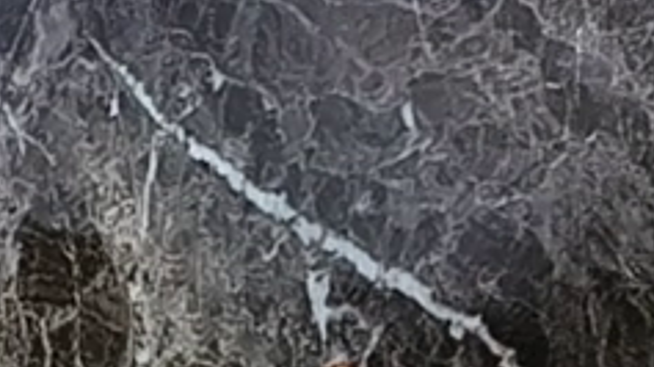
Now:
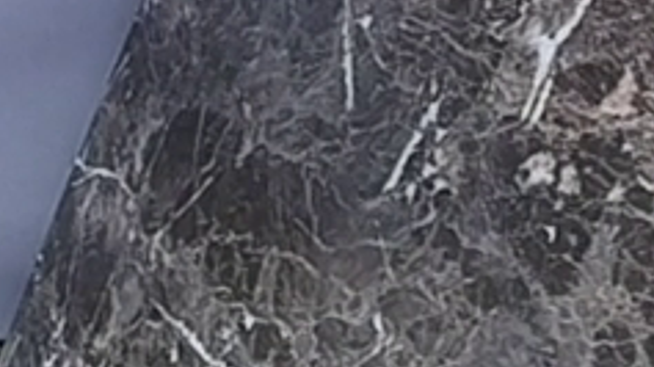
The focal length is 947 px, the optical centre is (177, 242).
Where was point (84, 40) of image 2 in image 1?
out of view
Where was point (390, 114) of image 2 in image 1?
out of view
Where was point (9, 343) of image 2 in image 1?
out of view
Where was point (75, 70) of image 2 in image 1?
out of view
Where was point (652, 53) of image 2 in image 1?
out of view
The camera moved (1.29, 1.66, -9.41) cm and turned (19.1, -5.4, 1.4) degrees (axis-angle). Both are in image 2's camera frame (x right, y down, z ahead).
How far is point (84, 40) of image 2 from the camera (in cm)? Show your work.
In image 1: out of view, so can't triangulate
Depth by eye: about 75.2 cm
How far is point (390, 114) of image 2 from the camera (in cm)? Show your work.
In image 1: out of view, so can't triangulate
Depth by eye: about 35.9 cm
